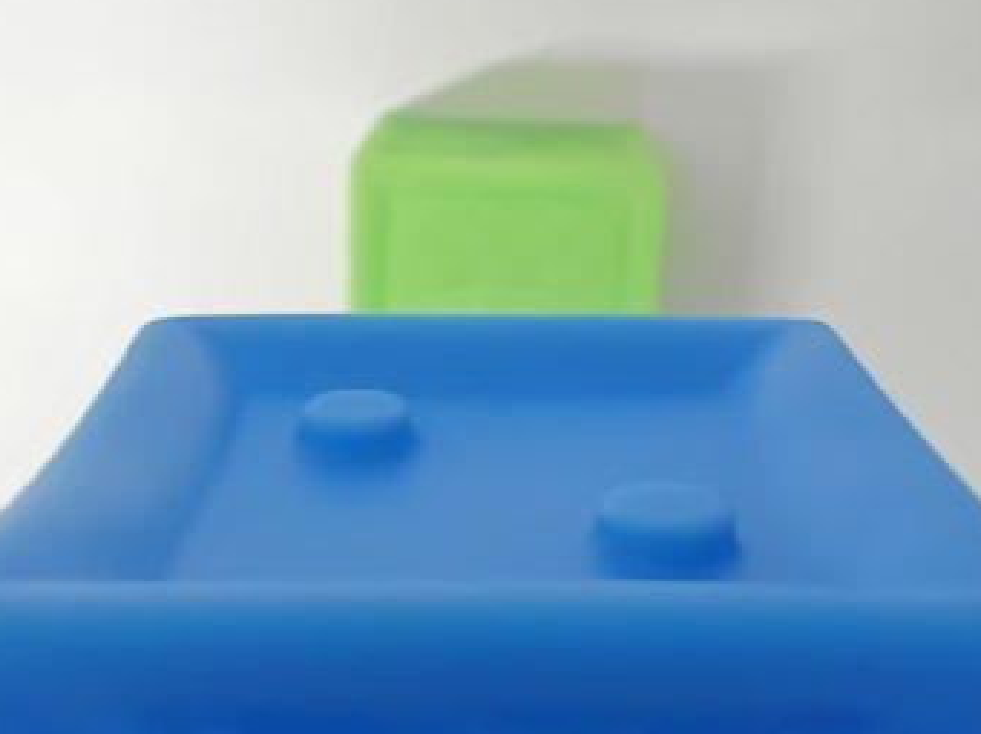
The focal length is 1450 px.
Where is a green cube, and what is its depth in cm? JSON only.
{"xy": [478, 214], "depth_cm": 24.8}
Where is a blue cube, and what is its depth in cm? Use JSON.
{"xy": [409, 672], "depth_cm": 6.9}
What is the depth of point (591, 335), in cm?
10.6
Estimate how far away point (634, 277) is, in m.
0.251
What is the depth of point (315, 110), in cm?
29.6
